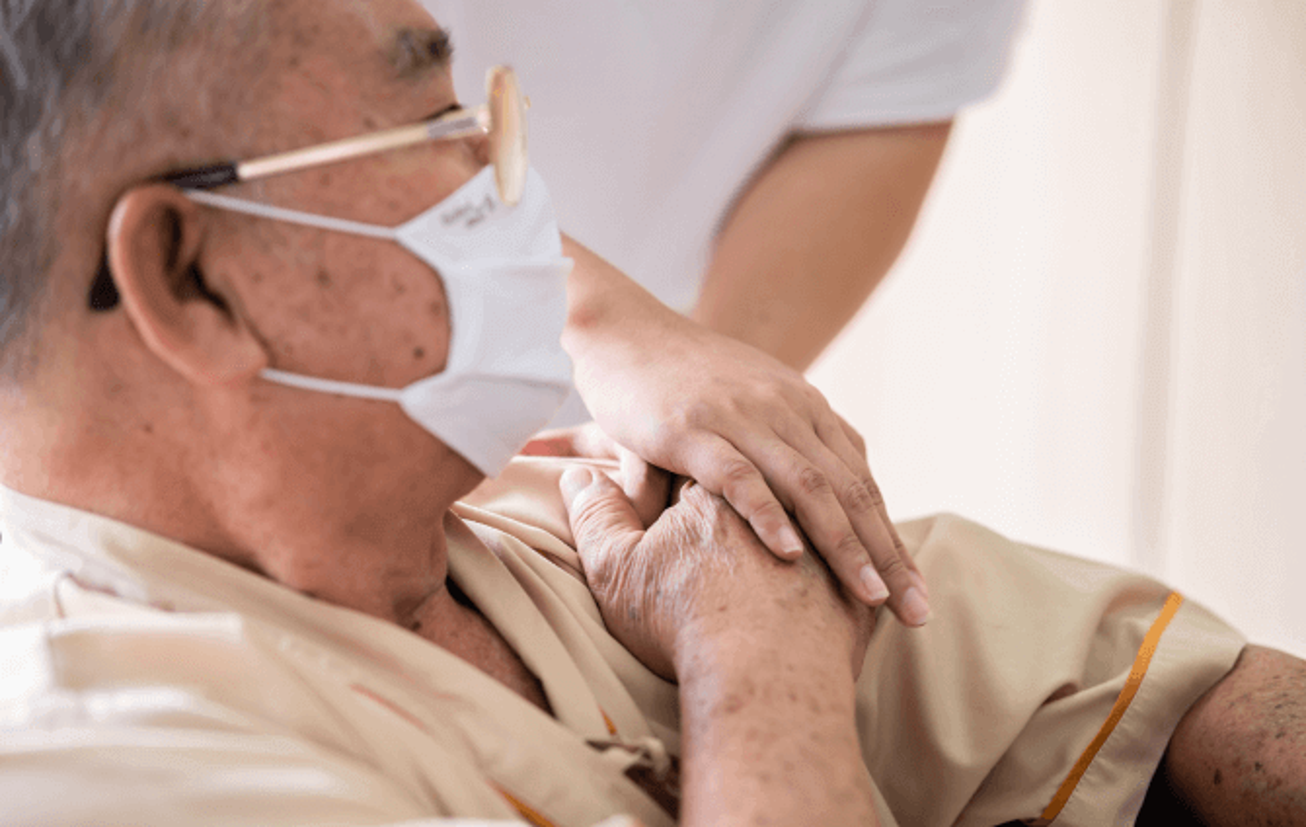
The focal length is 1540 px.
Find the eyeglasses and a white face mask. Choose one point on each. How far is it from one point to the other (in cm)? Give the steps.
Eyeglasses: at (383, 141), depth ~ 49.1 cm
White face mask: at (480, 309), depth ~ 50.4 cm
Offset across the image ~ 6.0 cm
Depth offset = 50.4 - 49.1 = 1.3 cm
Straight-line distance = sqrt(offset across the image**2 + depth offset**2) = sqrt(6.0**2 + 1.3**2) = 6.1 cm
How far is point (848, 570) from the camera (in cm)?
56.2
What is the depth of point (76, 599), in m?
0.474
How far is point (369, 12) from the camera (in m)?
0.506
